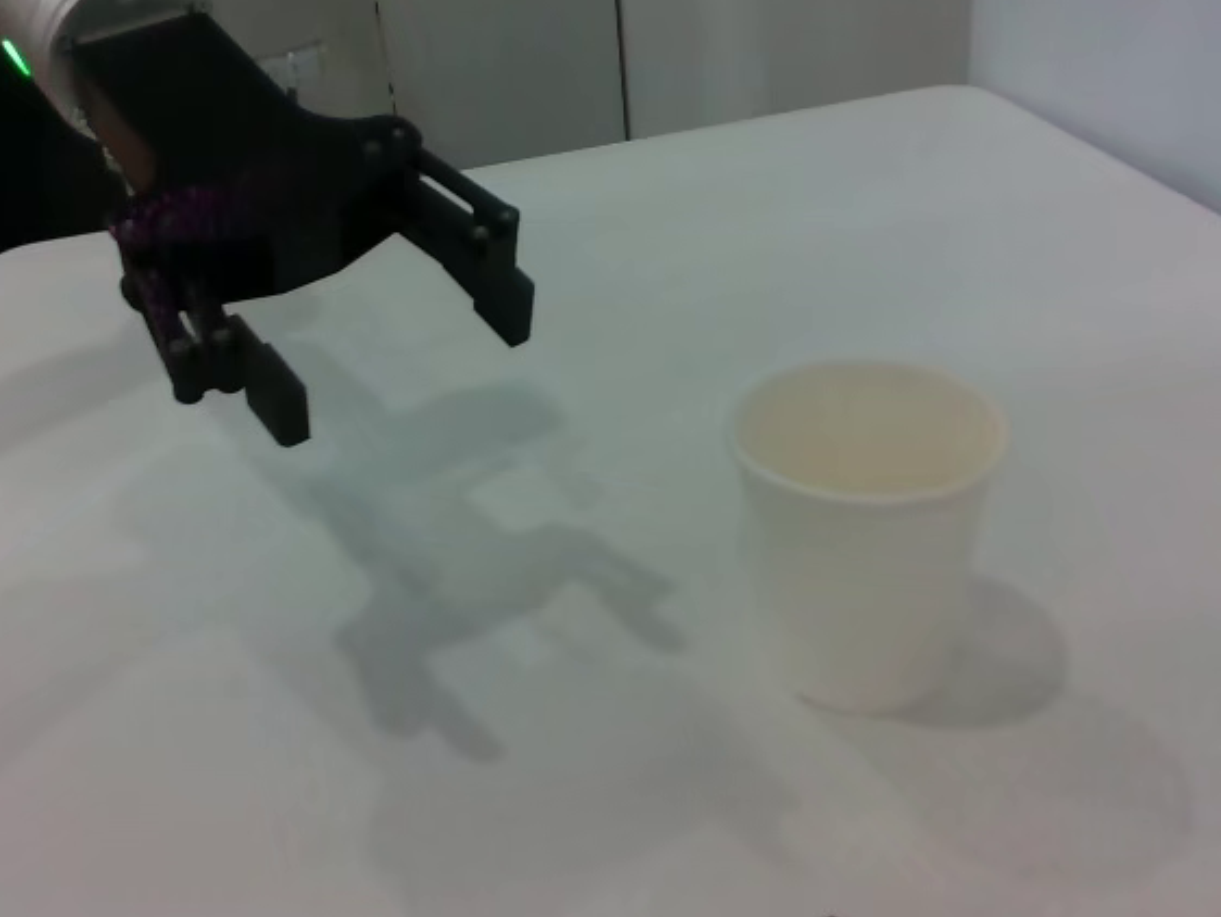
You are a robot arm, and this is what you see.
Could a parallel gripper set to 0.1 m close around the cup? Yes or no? Yes.
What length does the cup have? 0.099 m.
